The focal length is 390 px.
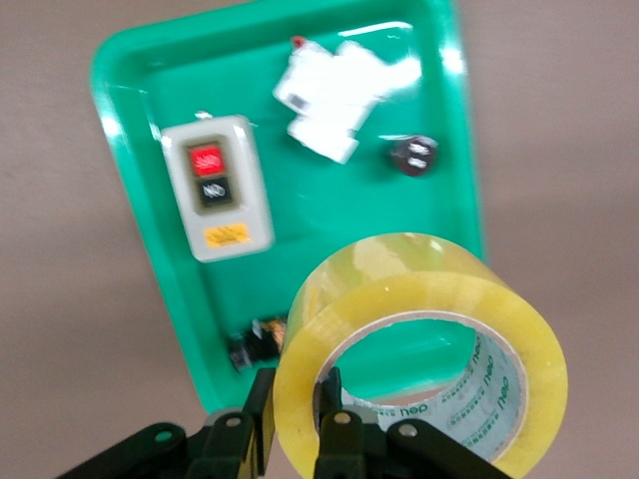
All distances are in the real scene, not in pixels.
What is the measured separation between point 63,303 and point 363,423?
1.051 feet

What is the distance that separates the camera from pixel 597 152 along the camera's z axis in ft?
1.091

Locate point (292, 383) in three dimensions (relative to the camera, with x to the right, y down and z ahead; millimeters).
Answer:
(-11, 50, 138)

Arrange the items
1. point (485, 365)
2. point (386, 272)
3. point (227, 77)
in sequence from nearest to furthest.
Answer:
point (386, 272) → point (485, 365) → point (227, 77)

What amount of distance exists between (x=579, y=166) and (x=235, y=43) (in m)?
0.304

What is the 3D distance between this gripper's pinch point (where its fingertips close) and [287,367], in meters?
0.033

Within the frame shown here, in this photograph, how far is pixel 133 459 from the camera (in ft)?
0.326

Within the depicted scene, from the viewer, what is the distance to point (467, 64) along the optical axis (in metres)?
0.308

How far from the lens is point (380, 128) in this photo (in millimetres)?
315

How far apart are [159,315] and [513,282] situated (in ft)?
1.073

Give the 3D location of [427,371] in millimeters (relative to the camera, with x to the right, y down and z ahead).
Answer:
(97, 117, 354)

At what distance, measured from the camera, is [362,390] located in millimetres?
351

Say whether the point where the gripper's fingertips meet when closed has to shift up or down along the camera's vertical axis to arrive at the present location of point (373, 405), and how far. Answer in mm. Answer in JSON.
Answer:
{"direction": "down", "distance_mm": 23}

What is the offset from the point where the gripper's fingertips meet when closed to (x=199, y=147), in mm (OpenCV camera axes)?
(-73, -128, 97)

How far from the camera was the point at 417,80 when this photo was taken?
305 mm

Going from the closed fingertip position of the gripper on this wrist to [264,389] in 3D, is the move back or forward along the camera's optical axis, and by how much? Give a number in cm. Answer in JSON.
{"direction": "back", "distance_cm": 2.2}

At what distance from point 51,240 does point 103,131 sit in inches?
4.12

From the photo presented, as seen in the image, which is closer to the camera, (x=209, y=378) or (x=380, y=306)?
(x=380, y=306)

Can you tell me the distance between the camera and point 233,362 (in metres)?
0.334

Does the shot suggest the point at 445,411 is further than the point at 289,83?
No

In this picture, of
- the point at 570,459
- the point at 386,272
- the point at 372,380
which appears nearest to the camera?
the point at 386,272

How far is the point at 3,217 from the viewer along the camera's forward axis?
0.316 metres

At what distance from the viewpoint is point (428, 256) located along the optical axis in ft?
0.457

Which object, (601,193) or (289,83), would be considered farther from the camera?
(601,193)

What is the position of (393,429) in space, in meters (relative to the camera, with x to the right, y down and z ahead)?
(0.020, 0.053, 0.110)

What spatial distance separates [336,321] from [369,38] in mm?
249

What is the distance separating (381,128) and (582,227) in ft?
0.680
